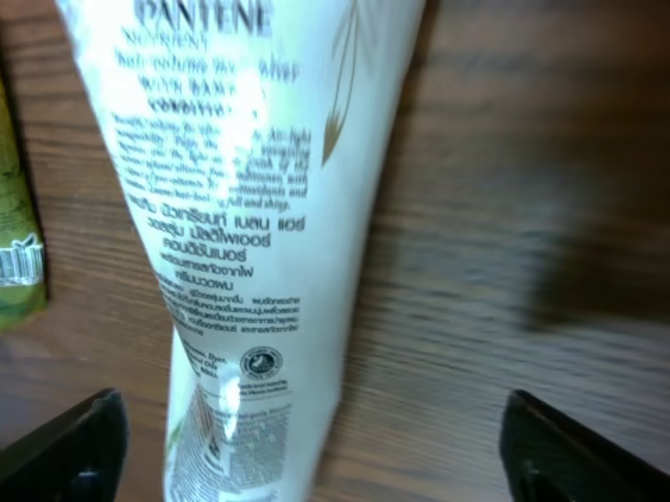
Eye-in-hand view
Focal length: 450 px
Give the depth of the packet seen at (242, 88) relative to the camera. ~6.5 centimetres.
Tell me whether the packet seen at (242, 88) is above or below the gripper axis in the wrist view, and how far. 6.5 centimetres up.
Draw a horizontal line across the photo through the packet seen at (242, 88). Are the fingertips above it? No.
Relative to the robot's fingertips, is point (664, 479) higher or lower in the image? Lower.
